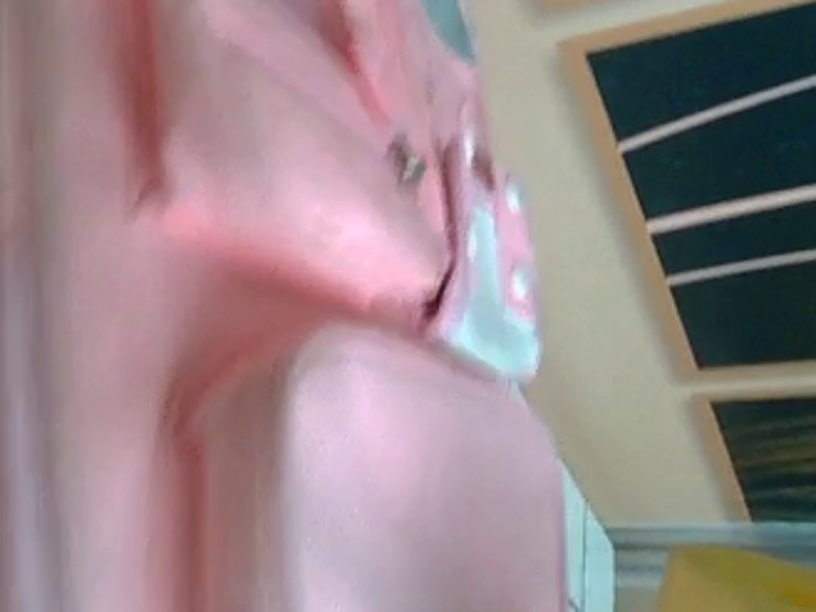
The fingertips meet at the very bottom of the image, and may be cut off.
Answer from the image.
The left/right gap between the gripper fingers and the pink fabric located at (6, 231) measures 4.2 centimetres to the left.
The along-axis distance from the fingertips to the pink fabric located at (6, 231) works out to 6.8 centimetres.
